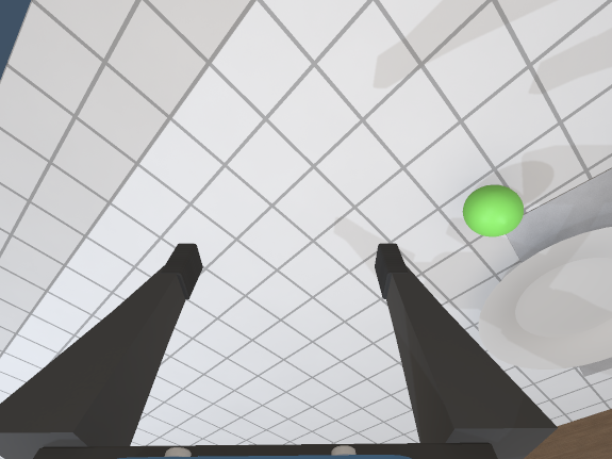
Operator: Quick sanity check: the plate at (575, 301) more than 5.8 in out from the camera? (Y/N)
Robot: Y
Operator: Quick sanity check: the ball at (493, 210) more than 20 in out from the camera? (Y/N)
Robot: N
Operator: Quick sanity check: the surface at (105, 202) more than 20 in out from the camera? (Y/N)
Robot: N
